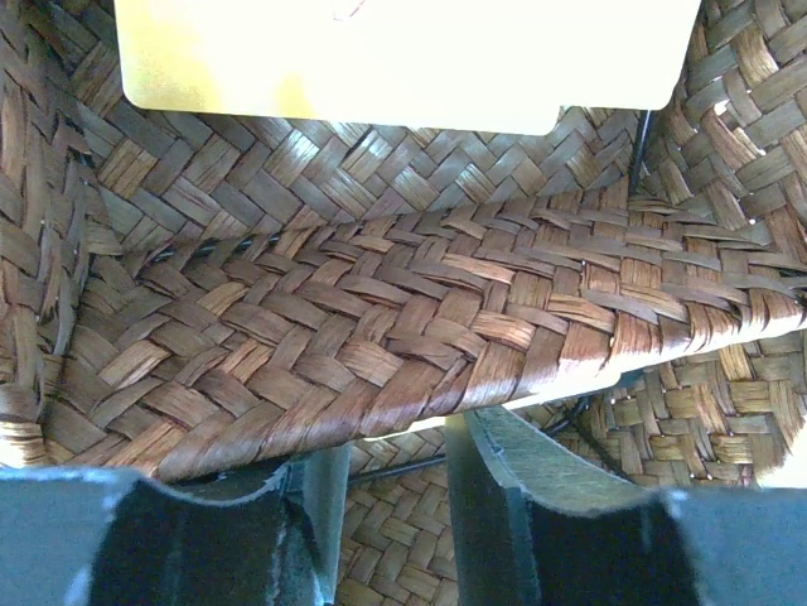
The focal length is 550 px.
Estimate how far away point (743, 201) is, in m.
0.14
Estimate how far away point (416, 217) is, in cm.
15.2
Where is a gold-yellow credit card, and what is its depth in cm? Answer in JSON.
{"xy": [401, 57], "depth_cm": 10.8}
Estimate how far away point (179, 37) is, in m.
0.10
